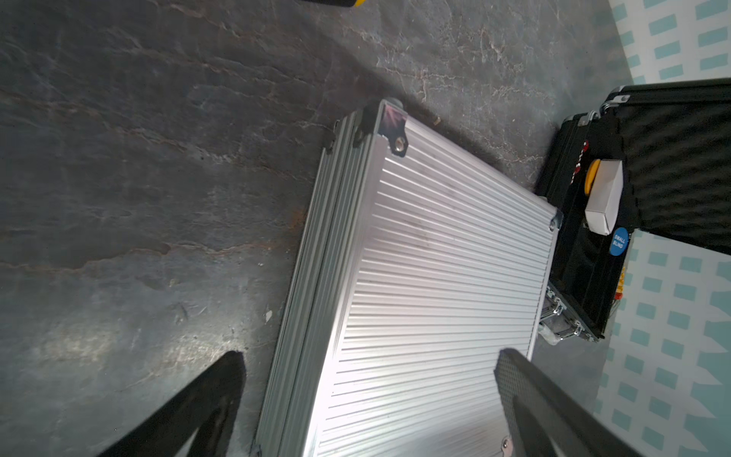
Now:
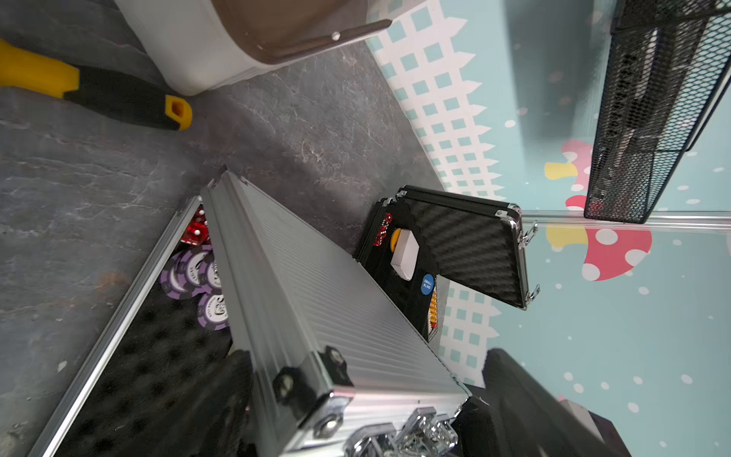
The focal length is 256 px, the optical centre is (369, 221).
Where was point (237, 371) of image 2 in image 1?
on the gripper
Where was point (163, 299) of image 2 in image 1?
moved
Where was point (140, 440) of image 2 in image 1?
on the gripper
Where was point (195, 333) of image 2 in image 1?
moved
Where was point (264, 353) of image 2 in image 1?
moved
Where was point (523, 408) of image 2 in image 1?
on the gripper
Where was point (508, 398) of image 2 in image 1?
on the gripper
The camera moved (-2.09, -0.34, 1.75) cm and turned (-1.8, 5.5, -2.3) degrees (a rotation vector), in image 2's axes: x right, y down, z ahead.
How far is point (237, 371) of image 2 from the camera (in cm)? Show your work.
Same point in image 1: it moves with the camera, so can't triangulate
Depth ≈ 8.6 cm
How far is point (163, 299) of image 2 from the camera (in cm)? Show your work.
Same point in image 1: it moved, so can't triangulate
Depth ≈ 20.2 cm
